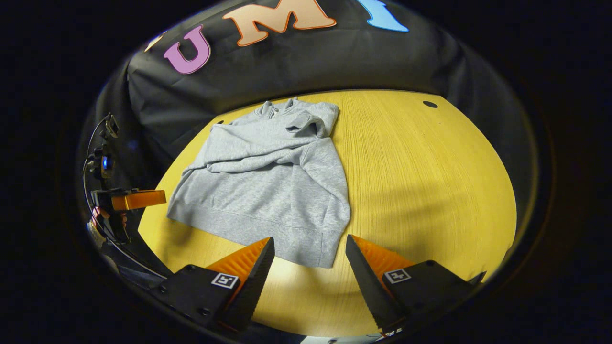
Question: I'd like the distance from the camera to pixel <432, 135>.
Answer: 9.4 inches.

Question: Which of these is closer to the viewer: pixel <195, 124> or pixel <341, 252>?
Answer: Pixel <341, 252>.

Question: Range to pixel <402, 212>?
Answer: 6.6 inches.

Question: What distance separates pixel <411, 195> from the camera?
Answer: 7.0 inches.

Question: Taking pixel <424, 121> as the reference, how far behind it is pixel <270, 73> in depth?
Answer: 7.3 inches.

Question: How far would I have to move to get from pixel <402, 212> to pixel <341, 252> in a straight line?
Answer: 3.8 inches.

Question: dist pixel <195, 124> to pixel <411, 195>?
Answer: 33.4 inches.

